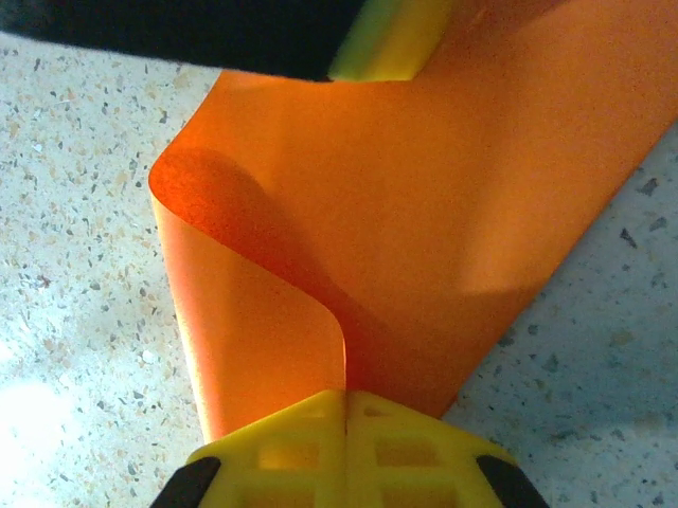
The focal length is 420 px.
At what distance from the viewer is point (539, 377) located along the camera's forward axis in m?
0.086

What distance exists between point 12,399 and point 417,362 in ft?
0.515

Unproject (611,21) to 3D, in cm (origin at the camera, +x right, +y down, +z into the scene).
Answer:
(4.8, -4.2, 7.3)

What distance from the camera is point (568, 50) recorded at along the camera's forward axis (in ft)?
0.247

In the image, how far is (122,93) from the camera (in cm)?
12.4

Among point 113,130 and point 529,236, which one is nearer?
point 529,236

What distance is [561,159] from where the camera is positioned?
0.077 metres

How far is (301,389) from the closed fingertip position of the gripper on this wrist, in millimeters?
13

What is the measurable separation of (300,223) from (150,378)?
2.86 inches

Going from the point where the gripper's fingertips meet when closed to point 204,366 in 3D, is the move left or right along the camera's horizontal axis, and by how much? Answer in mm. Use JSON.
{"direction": "left", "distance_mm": 37}

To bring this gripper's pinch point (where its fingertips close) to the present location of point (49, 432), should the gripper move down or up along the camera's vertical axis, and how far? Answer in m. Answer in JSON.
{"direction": "down", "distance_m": 0.028}

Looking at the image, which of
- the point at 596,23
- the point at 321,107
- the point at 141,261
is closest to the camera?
the point at 596,23

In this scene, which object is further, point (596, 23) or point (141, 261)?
point (141, 261)

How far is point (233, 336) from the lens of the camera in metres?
0.105

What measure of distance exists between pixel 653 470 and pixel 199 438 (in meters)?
0.111

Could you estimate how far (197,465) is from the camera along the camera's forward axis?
0.202ft

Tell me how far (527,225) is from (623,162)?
0.020 metres

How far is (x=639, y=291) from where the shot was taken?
0.258ft

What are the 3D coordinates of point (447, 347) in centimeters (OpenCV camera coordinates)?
(2.3, 1.9, 8.9)

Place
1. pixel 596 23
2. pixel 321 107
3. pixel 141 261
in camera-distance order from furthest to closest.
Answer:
pixel 141 261, pixel 321 107, pixel 596 23

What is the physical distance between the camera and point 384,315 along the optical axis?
0.093 metres

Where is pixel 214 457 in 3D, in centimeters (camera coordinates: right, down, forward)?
(-1.9, 3.1, 6.4)

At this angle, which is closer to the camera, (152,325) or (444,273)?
(444,273)

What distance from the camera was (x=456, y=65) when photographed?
0.274 feet

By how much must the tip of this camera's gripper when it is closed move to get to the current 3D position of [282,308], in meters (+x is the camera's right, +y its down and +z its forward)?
(-0.016, -0.022, 0.008)
